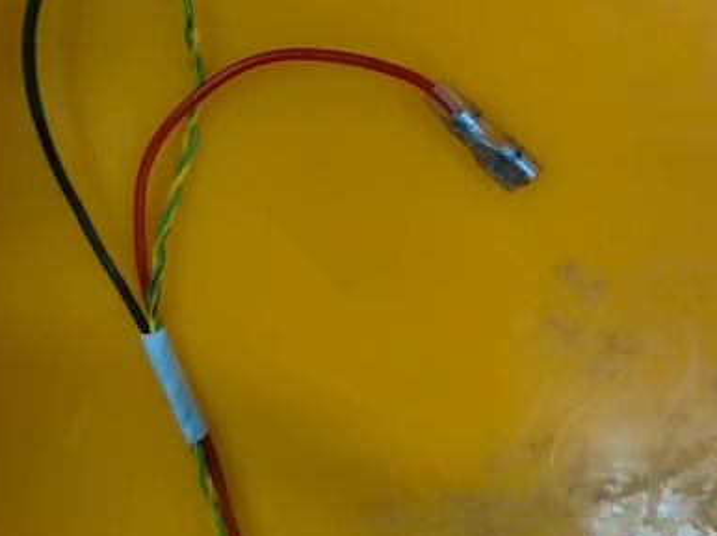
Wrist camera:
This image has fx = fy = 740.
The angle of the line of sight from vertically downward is 24 degrees.
